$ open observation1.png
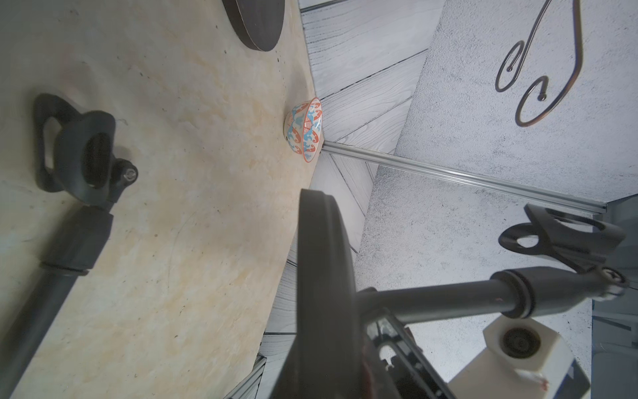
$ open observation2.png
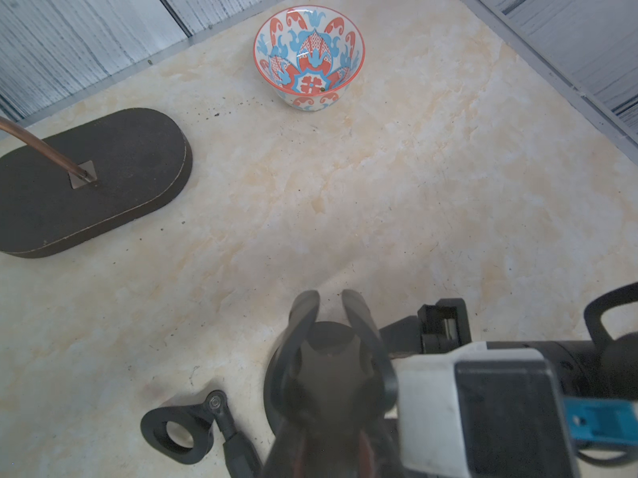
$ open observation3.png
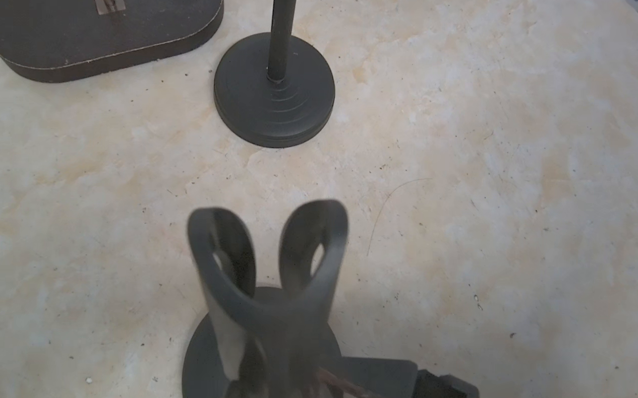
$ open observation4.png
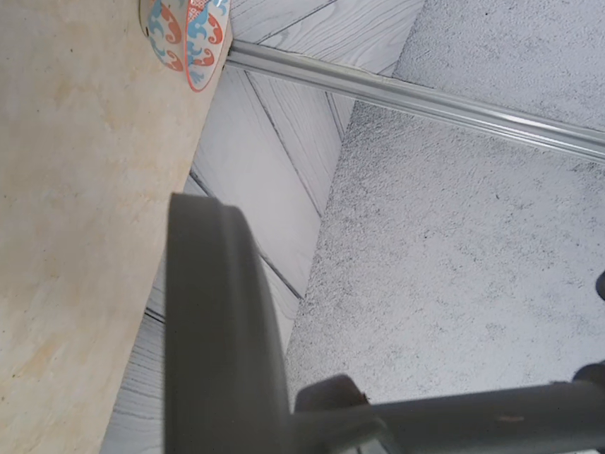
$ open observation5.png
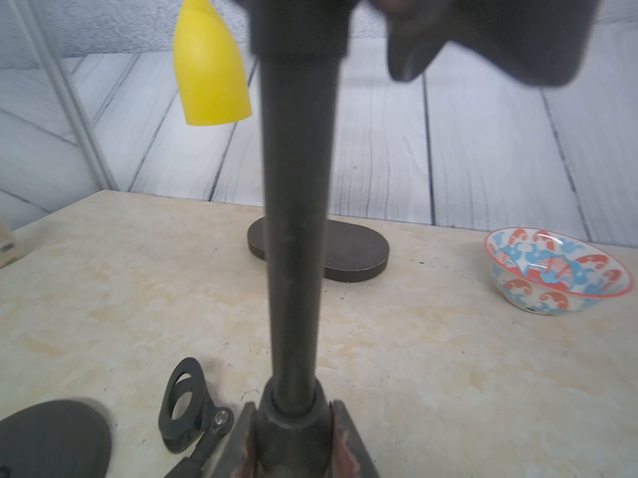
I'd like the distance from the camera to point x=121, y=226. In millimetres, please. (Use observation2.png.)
Roughly 292 millimeters.
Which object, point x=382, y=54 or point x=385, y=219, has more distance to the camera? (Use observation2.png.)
Point x=382, y=54.
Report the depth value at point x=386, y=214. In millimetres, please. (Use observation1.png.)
Roughly 798 millimeters.
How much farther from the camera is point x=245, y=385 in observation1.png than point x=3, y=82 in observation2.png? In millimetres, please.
263 millimeters.
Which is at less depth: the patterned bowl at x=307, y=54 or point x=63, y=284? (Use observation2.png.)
Point x=63, y=284.
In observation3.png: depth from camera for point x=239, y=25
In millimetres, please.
Roughly 342 millimeters.
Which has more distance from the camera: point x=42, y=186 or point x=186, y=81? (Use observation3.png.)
Point x=186, y=81.
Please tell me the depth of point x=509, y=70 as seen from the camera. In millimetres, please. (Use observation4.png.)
Roughly 716 millimeters.
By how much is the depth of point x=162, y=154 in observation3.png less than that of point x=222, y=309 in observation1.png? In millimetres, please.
116 millimeters.
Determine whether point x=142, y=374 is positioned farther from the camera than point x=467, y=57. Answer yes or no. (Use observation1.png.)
No.
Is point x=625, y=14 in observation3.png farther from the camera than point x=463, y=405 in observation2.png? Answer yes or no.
Yes.
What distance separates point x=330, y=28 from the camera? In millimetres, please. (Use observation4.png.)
Roughly 708 millimeters.
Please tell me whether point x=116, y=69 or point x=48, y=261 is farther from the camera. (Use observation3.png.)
Point x=116, y=69.
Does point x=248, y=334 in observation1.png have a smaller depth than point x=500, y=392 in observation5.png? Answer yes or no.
No.
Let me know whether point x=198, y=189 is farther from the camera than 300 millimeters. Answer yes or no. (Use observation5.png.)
Yes.
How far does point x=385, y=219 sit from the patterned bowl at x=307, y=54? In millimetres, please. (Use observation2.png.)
Roughly 215 millimeters.
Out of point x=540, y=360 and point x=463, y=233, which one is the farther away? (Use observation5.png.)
Point x=463, y=233.
